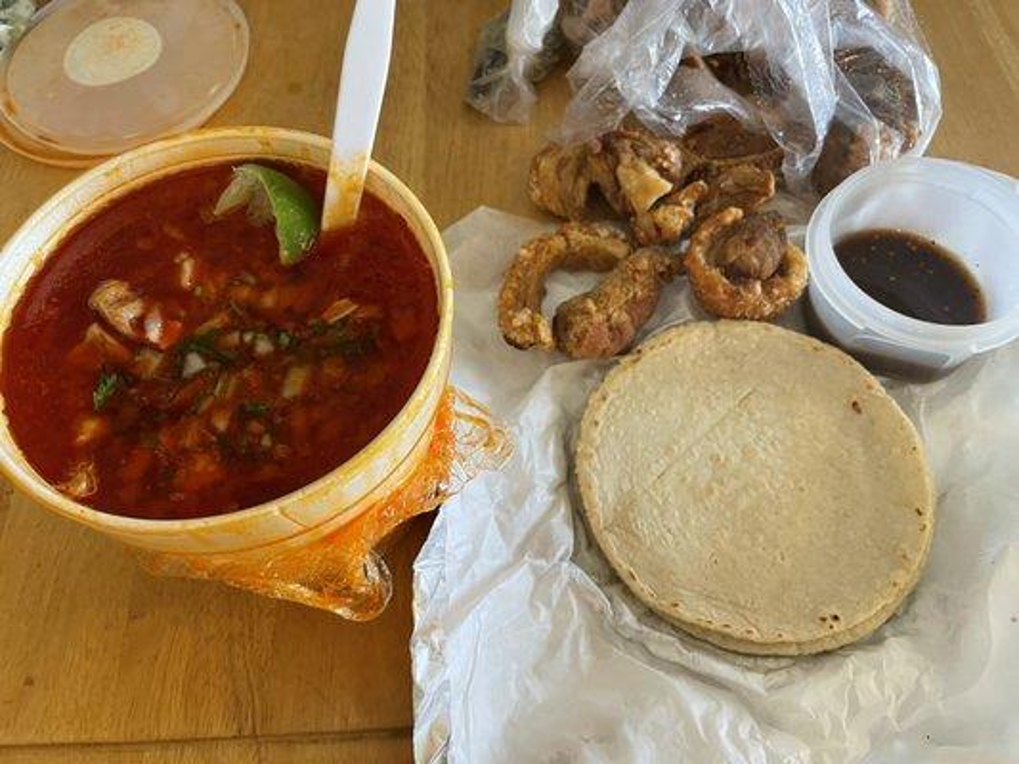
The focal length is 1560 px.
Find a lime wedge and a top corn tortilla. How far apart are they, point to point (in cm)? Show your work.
Lime wedge: pixel (276, 207), depth ~ 57.8 cm
Top corn tortilla: pixel (756, 489), depth ~ 64.3 cm
Difference across the image ~ 21.7 cm
Depth difference = 64.3 - 57.8 = 6.5 cm
Distance = sqrt(difference across the image**2 + depth difference**2) = sqrt(21.7**2 + 6.5**2) = 22.7 cm
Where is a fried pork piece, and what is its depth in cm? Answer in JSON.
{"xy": [607, 172], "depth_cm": 71.0}
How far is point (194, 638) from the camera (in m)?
0.62
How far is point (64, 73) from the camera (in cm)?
77.6
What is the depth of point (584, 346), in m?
0.67
